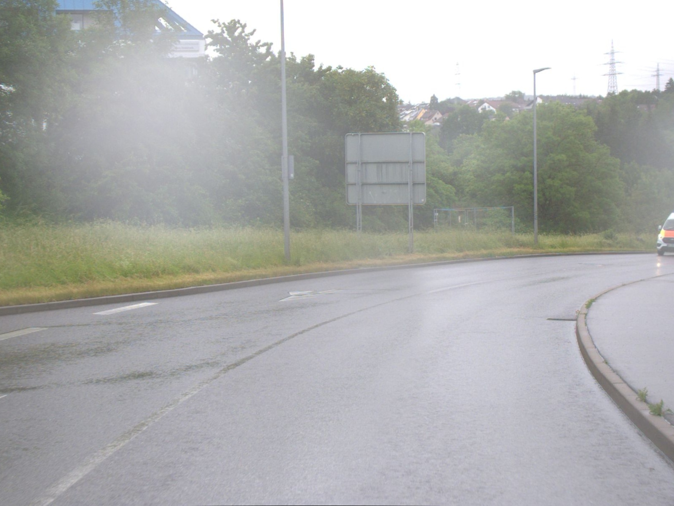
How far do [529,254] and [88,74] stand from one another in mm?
19226

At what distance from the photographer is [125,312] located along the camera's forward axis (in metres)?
22.9

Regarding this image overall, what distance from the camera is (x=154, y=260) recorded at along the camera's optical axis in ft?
98.6

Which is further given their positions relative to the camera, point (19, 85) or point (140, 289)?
point (19, 85)

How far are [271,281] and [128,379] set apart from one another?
18.6 metres

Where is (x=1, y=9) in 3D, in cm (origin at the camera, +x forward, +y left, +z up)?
(4892, 1145, 821)

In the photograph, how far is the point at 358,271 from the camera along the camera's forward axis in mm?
39576

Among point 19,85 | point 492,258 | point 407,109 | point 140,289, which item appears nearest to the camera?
point 140,289

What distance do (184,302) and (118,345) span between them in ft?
27.1

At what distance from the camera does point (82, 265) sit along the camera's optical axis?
87.9 feet

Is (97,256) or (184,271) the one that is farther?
(184,271)

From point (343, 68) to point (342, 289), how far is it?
4791cm

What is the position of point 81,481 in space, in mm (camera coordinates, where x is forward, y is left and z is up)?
(8524, 1511, -1345)

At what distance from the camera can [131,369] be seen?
1492 centimetres

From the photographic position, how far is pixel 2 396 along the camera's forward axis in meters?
12.4

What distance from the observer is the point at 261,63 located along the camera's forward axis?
73.5m

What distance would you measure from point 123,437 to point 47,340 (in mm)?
7716

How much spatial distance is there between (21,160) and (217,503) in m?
43.3

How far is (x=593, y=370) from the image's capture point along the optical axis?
1592 cm

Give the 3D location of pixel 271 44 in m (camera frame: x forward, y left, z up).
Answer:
(72.67, 3.33, 10.40)

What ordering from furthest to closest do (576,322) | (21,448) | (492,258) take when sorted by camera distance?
(492,258), (576,322), (21,448)

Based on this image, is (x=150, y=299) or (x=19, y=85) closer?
(x=150, y=299)

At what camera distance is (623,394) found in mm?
13238
